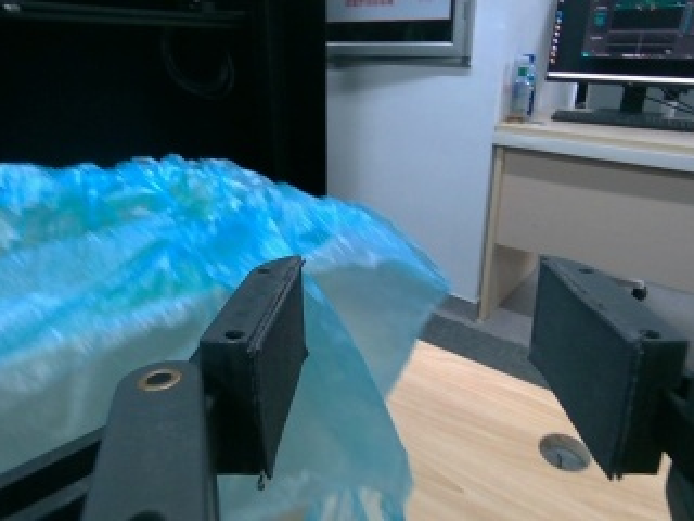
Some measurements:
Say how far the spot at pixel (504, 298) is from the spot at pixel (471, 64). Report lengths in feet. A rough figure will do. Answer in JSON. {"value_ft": 3}
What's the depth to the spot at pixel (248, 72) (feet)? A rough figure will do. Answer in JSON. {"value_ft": 5}
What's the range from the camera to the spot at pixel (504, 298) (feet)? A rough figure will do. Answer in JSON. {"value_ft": 6}
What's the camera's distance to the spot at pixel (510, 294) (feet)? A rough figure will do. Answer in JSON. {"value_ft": 6}
